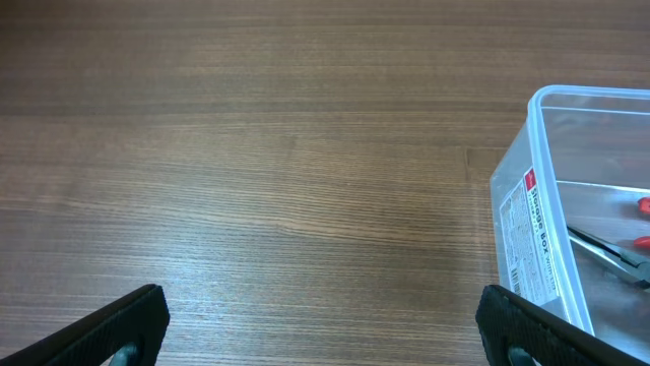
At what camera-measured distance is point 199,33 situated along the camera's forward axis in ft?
1.355

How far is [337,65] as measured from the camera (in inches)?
14.68

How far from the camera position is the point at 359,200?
0.948ft

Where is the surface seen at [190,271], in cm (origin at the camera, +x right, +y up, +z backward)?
(-10.8, -7.0, -26.4)

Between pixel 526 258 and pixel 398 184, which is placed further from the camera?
pixel 398 184

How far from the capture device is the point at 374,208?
28.4cm

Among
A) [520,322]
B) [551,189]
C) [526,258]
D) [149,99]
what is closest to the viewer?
[520,322]

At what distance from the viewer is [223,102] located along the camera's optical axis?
13.91 inches

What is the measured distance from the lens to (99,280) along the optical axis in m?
0.264

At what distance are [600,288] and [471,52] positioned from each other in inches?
10.47

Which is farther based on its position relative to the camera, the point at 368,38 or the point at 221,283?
the point at 368,38

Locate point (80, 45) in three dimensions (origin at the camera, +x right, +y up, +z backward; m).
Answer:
(-0.309, 0.176, -0.412)

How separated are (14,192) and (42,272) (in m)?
0.097

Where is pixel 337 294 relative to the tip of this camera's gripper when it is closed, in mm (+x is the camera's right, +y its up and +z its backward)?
(10, -50, -156)

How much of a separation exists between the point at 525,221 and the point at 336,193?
0.146 m

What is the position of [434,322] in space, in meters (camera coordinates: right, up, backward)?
(0.079, -0.100, -0.238)

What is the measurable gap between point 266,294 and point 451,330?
0.138 meters

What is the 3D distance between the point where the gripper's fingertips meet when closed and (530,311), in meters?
0.052

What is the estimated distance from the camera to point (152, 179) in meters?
0.309

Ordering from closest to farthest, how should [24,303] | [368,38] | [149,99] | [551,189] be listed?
[551,189] → [24,303] → [149,99] → [368,38]

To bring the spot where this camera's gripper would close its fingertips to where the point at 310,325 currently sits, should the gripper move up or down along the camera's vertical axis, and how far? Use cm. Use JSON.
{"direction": "down", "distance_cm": 7.0}

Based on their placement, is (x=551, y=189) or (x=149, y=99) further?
(x=149, y=99)

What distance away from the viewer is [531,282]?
19.4 centimetres

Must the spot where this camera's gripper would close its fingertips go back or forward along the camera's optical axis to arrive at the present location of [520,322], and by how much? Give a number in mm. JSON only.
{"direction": "back", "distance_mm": 19}

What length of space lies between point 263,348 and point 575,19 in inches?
19.47

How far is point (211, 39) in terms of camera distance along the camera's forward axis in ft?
1.333
